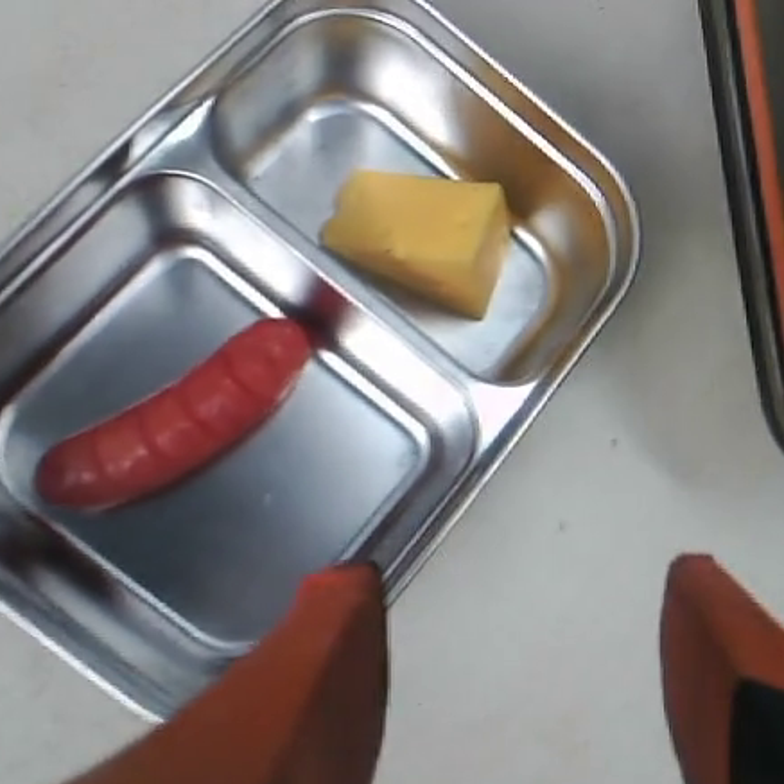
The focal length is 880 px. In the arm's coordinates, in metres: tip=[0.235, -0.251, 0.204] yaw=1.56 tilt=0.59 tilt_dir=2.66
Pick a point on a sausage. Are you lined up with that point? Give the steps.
Sausage: pixel (142, 449)
Going straight down, the gripper lands at: (354, 569)
Offset right in the image ≈ -0.068 m
Offset up in the image ≈ 0.039 m
Image right, in the arm's axes = (cos(yaw), sin(yaw)) = (cos(1.56), sin(1.56)) = (0.011, 1.000)
Image up, in the arm's axes = (-sin(yaw), cos(yaw)) = (-1.000, 0.011)
Move = offset right × image right + offset up × image up = -0.068 × (0.011, 1.000) + 0.039 × (-1.000, 0.011) = (-0.040, -0.068) m
Goal = tip + move = (0.235, -0.251) + (-0.040, -0.068) = (0.195, -0.319) m
Distance to move = √((-0.040)² + (-0.068)²) = 0.079 m
Lined up (within 0.02 m)? 0.079 ≥ 0.02, so no
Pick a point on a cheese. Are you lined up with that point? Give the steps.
Cheese: pixel (433, 234)
Going straight down, the gripper lands at: (354, 569)
Offset right in the image ≈ 0.021 m
Offset up in the image ≈ 0.116 m
Image right, in the arm's axes = (cos(yaw), sin(yaw)) = (cos(1.56), sin(1.56)) = (0.011, 1.000)
Image up, in the arm's axes = (-sin(yaw), cos(yaw)) = (-1.000, 0.011)
Move = offset right × image right + offset up × image up = 0.021 × (0.011, 1.000) + 0.116 × (-1.000, 0.011) = (-0.116, 0.022) m
Goal = tip + move = (0.235, -0.251) + (-0.116, 0.022) = (0.119, -0.229) m
Distance to move = √((-0.116)² + 0.022²) = 0.118 m
Lined up (within 0.02 m)? 0.118 ≥ 0.02, so no
